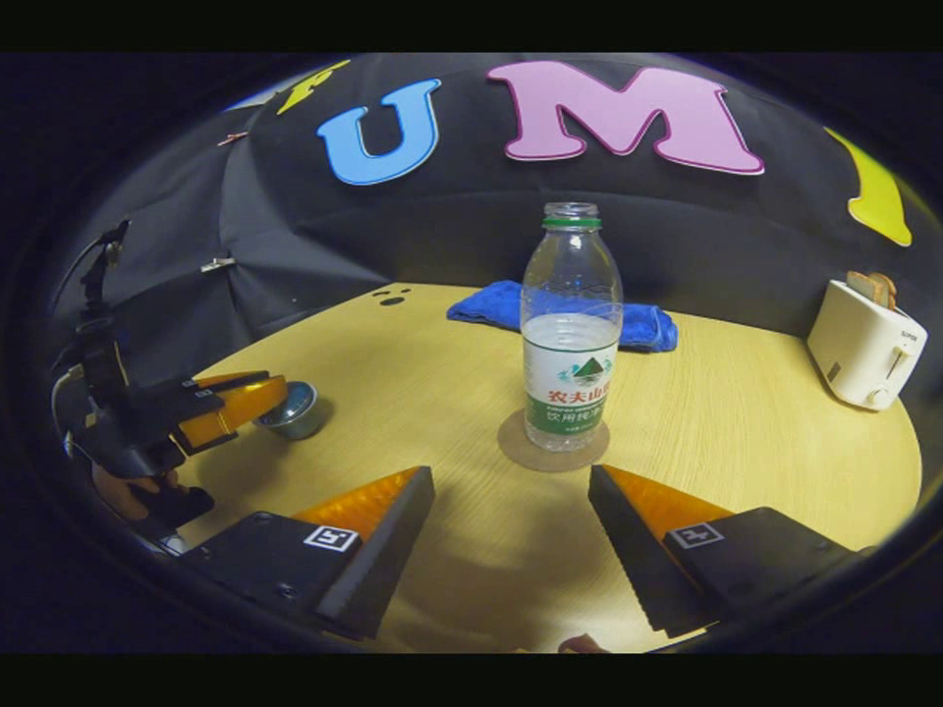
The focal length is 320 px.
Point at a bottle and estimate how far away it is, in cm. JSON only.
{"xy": [571, 283], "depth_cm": 16.7}
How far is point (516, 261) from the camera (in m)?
0.56
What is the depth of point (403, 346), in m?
0.45
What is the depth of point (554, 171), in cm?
38.8
